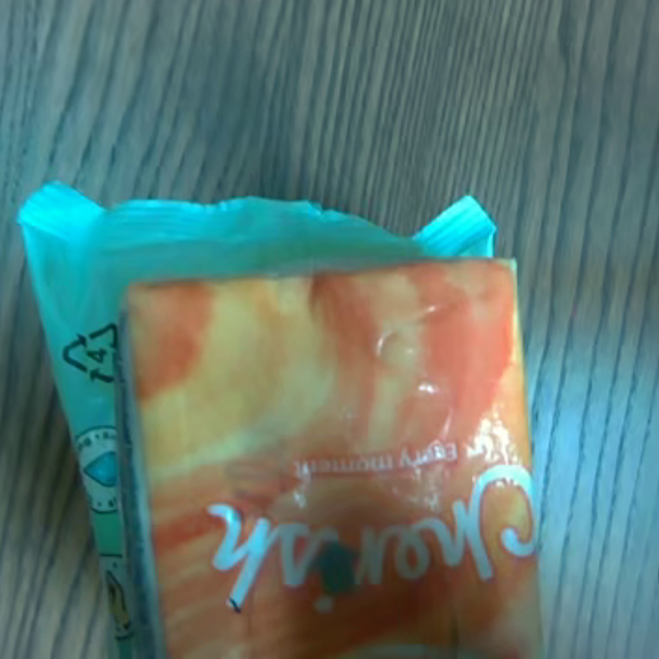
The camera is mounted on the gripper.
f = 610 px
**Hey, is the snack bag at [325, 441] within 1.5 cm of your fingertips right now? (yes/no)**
no

